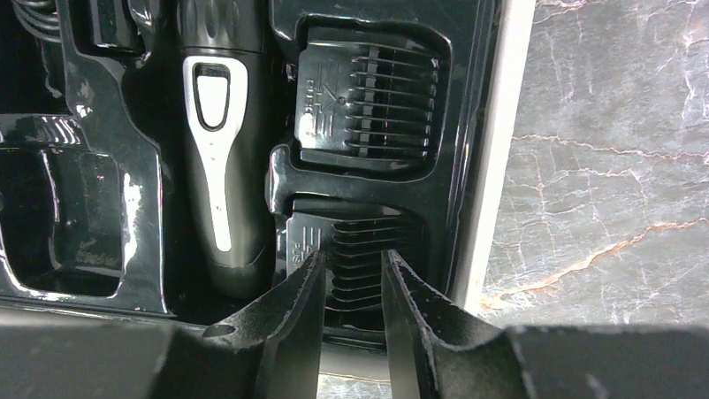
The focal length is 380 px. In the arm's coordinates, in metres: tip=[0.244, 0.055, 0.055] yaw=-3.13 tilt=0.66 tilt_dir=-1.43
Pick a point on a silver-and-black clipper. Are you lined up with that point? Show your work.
Silver-and-black clipper: at (218, 159)
Going straight down, the gripper lands at: (354, 257)
Gap right in the picture: about -0.051 m
Gap up in the picture: about 0.039 m
Picture right, in the arm's axes = (cos(yaw), sin(yaw)) = (cos(-3.13), sin(-3.13)) = (-1.000, -0.012)
Picture up, in the arm's axes = (-sin(yaw), cos(yaw)) = (0.012, -1.000)
Move = gap right * picture right + gap up * picture up = -0.051 * (-1.000, -0.012) + 0.039 * (0.012, -1.000) = (0.051, -0.038) m
Target = tip + move = (0.244, 0.055) + (0.051, -0.038) = (0.295, 0.017) m
Length of the move = sqrt(0.051^2 + (-0.038)^2) = 0.064 m
Lined up (within 0.02 m)? 0.064 >= 0.02, so no
